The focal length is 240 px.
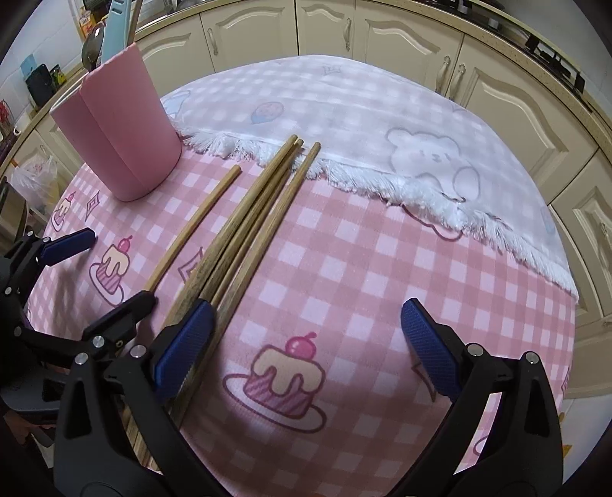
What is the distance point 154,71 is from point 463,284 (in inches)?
44.84

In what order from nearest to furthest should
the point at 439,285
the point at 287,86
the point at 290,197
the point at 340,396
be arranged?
the point at 340,396, the point at 439,285, the point at 290,197, the point at 287,86

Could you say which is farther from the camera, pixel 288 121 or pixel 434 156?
pixel 288 121

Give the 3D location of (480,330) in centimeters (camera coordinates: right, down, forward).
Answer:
(10.1, 5.6, 10.3)

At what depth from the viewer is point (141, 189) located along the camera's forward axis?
0.152m

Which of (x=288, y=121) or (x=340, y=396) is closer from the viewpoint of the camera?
(x=340, y=396)

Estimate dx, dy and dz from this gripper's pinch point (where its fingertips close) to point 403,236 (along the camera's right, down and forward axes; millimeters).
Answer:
(55, -36, 3)

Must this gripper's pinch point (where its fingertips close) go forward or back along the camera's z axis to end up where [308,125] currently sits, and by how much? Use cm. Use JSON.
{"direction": "forward", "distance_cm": 4.8}

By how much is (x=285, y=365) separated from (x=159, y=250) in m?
0.108

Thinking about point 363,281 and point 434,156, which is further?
point 434,156

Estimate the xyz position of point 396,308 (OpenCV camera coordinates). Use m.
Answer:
(0.046, 0.039, 0.114)

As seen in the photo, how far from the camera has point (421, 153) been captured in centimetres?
15.8

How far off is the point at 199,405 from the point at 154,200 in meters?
0.147

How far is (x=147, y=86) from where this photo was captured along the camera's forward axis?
0.113 meters

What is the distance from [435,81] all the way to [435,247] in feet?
2.064

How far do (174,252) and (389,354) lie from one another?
138 millimetres

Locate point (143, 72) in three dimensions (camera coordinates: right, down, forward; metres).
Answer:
(-0.114, -0.113, 0.103)

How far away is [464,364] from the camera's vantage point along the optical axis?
0.197 feet

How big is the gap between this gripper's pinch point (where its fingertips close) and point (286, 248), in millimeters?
32

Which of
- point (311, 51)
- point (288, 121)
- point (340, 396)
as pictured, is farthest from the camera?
point (311, 51)

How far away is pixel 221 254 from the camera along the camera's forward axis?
12.7 centimetres

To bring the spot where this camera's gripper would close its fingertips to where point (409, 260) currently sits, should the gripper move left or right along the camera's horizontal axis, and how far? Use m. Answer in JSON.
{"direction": "right", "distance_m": 0.056}

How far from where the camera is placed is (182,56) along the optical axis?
0.663 meters

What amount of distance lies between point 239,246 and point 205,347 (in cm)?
6.0

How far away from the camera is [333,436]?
0.281ft

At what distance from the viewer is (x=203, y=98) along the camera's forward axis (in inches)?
8.42

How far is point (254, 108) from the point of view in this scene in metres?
0.194
